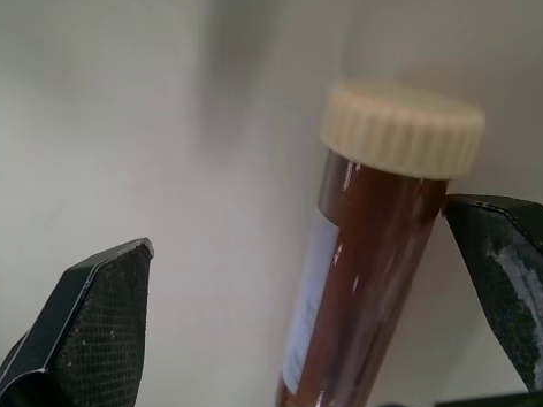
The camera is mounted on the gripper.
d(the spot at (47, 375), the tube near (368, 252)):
6.8 centimeters.
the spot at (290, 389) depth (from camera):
12.3 centimeters.
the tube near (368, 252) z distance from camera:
10.1 centimeters.
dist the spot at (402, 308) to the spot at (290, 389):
3.8 centimeters.
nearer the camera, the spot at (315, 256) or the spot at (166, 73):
The spot at (315, 256).
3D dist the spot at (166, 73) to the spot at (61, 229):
8.4 centimeters.
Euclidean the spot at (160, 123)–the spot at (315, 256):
7.2 centimeters.
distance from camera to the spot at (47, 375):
5.9 centimeters.
